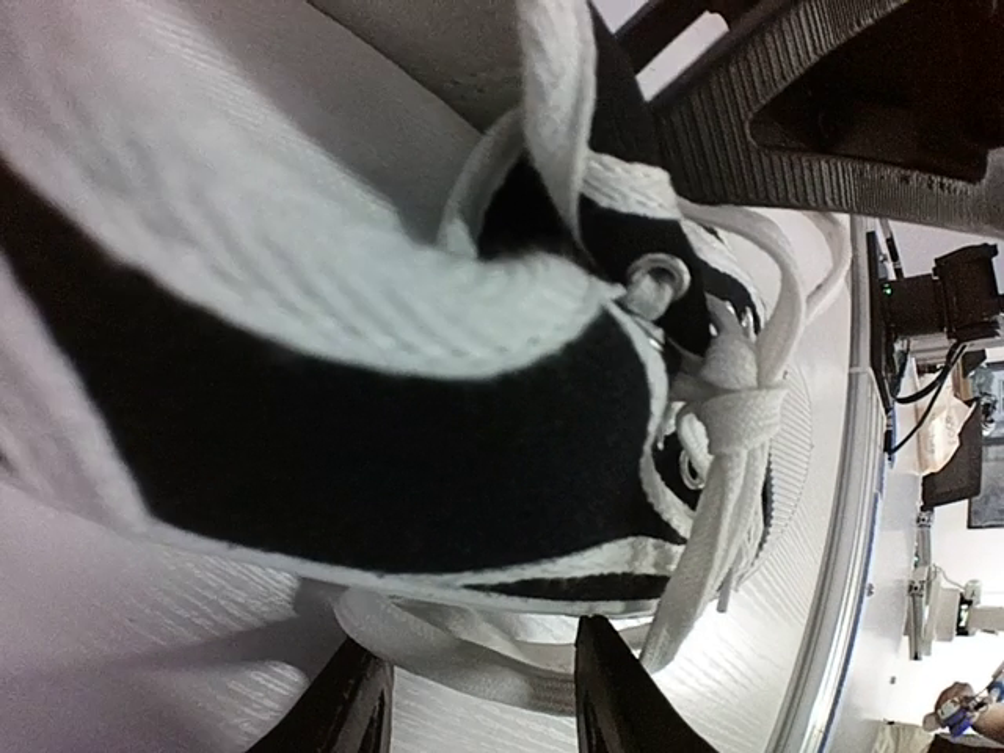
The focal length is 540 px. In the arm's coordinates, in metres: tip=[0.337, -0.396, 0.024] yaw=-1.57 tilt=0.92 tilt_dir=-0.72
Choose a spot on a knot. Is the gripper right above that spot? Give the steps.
Knot: pixel (741, 422)
Going straight down, the gripper lands at: (485, 643)
Gap right in the image ≈ 0.016 m
Gap up in the image ≈ 0.040 m
Image right, in the arm's axes = (cos(yaw), sin(yaw)) = (cos(-1.57), sin(-1.57)) = (0.001, -1.000)
Image up, in the arm's axes = (-sin(yaw), cos(yaw)) = (1.000, 0.001)
Move = gap right × image right + gap up × image up = 0.016 × (0.001, -1.000) + 0.040 × (1.000, 0.001) = (0.040, -0.016) m
Goal = tip + move = (0.337, -0.396) + (0.040, -0.016) = (0.377, -0.412) m
Length of the move = √(0.040² + (-0.016)²) = 0.043 m
Lined up (within 0.02 m)? 0.043 ≥ 0.02, so no
